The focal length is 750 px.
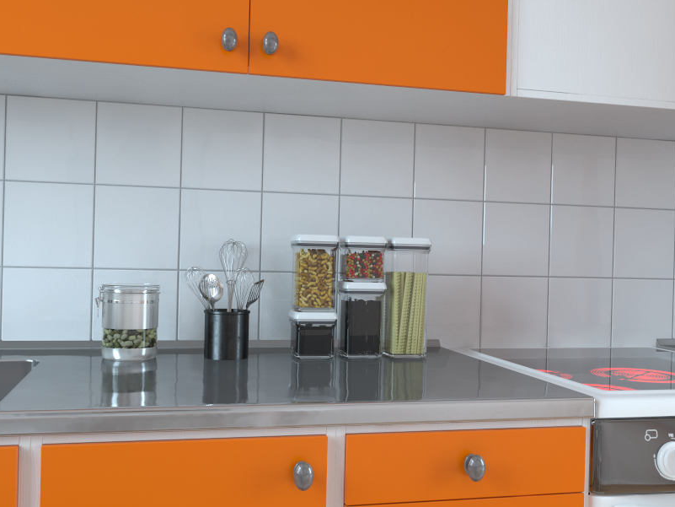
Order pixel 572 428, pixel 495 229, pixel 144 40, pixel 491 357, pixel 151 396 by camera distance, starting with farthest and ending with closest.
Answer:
pixel 495 229
pixel 491 357
pixel 144 40
pixel 572 428
pixel 151 396

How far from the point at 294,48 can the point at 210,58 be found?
16 centimetres

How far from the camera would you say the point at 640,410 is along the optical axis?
122cm

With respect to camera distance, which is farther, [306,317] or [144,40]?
[306,317]

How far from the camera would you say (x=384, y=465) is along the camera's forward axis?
1117 mm

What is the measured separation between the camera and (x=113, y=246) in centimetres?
166

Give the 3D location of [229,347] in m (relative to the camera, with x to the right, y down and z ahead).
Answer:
(-0.22, 0.19, 1.52)

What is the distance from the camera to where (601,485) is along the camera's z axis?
3.96 ft

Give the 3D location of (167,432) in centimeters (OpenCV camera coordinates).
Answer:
(-24, 25, 105)

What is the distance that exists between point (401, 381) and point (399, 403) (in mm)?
182

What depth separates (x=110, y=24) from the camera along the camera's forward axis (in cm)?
132

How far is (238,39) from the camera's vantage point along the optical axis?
1372mm

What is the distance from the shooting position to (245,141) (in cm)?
174

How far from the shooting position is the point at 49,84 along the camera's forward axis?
151 centimetres

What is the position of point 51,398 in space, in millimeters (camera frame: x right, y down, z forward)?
(-415, 211, 1080)

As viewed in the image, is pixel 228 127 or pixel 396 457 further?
pixel 228 127

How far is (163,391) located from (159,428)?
0.13m

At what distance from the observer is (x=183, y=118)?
1.70m

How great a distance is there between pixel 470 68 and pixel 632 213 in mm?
766

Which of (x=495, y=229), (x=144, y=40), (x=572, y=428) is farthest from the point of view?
(x=495, y=229)

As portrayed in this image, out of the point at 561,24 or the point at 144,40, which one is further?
the point at 561,24

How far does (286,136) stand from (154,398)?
2.74 feet

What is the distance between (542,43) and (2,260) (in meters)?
1.23
